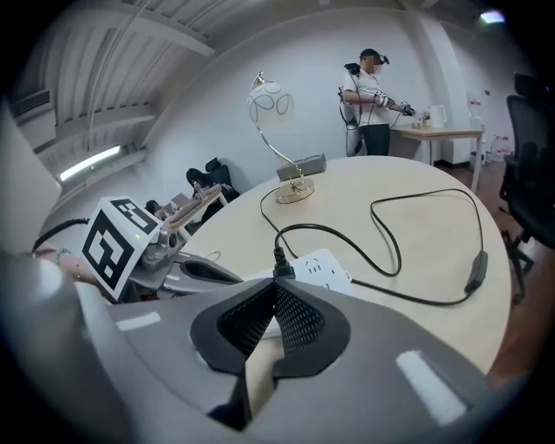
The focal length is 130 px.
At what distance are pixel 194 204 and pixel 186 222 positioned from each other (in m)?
0.224

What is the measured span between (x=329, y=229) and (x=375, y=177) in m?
0.273

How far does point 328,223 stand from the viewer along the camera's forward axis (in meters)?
0.273

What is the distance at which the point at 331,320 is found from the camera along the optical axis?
53mm

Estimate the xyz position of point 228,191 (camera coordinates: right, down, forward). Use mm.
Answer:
(-742, -411, 1845)

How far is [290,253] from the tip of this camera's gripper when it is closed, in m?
0.139

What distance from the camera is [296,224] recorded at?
1.035 ft

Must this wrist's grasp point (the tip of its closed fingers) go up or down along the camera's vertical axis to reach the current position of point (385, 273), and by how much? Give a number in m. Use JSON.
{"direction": "down", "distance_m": 0.021}

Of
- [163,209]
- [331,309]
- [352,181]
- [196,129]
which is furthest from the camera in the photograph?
[196,129]

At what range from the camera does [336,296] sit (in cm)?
7.6

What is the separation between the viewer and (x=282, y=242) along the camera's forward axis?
0.279 m

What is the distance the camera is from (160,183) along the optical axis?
7.636 ft

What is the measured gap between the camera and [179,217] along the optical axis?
1.035 meters

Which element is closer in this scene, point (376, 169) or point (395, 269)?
point (395, 269)

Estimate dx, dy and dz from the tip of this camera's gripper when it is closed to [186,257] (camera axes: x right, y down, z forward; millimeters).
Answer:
(-118, 0, 46)

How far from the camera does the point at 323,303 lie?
0.067 m

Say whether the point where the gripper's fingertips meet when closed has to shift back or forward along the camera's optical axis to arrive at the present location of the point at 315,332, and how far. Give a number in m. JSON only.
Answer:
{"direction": "back", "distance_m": 0.049}

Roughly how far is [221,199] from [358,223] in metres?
1.558

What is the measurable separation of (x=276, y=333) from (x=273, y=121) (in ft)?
1.371

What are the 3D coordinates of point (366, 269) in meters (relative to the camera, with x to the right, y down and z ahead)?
(0.125, 0.072, 0.159)

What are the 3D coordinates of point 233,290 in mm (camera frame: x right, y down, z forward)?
(-30, 48, 78)

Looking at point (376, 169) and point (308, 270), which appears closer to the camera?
point (308, 270)

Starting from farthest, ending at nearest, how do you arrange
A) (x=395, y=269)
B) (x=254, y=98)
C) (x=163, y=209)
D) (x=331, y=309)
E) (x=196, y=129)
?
1. (x=196, y=129)
2. (x=163, y=209)
3. (x=254, y=98)
4. (x=395, y=269)
5. (x=331, y=309)

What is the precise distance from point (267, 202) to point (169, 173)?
2898mm

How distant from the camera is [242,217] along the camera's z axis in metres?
0.473

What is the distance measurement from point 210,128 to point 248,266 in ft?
7.556
